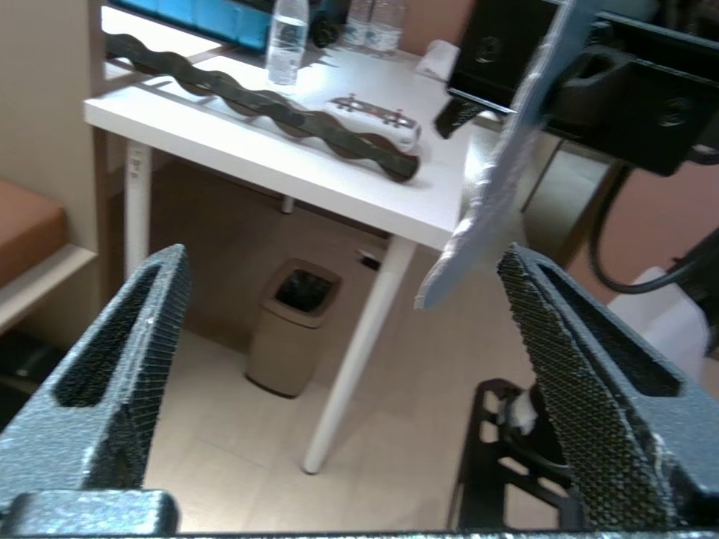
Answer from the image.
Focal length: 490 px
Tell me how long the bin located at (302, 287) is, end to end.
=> 34.6 centimetres
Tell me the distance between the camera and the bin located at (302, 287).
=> 118.9 centimetres
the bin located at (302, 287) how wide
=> 14.7 centimetres
